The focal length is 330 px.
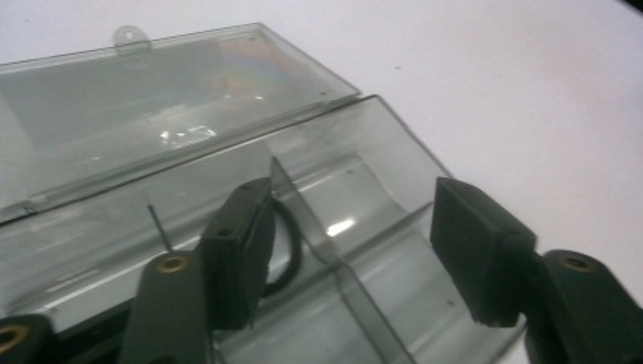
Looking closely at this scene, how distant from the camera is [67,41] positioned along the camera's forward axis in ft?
0.671

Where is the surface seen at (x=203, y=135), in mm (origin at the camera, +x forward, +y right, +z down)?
(188, -67, -27)

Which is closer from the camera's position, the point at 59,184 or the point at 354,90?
the point at 59,184

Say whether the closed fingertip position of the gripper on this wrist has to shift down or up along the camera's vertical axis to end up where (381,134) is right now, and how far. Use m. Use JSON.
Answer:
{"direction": "up", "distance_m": 0.040}

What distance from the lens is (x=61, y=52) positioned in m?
0.199

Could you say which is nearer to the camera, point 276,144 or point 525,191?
point 276,144

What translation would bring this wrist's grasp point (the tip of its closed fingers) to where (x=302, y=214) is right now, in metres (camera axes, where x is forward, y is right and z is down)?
(0.062, -0.020, 0.010)

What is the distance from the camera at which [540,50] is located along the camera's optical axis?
0.333 m

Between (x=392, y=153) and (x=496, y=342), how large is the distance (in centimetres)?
11.8

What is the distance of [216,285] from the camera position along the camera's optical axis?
71 mm

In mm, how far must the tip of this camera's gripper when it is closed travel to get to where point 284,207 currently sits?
67

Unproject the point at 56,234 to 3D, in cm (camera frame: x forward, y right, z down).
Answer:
(11.9, -9.6, 1.9)

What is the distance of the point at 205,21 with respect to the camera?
24.3 cm

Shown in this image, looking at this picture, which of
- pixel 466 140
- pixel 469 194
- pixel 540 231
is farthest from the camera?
pixel 466 140

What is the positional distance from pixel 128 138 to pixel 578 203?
0.953ft

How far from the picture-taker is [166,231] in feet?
0.500

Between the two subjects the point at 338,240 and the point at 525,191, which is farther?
the point at 525,191

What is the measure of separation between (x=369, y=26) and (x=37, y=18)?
0.239 m

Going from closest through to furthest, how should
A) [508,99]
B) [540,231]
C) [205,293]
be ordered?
[205,293] < [540,231] < [508,99]

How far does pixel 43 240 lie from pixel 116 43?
145 millimetres

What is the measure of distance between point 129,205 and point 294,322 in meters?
0.085

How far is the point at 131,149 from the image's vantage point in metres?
0.174

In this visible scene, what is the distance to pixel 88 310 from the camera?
0.426ft

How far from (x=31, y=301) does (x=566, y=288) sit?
173 mm

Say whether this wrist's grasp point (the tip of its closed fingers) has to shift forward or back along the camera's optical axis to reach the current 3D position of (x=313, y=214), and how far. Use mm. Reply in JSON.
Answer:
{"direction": "forward", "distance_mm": 62}

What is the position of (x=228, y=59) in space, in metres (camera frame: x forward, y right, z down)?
(0.226, -0.064, -0.084)

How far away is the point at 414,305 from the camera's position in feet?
0.531
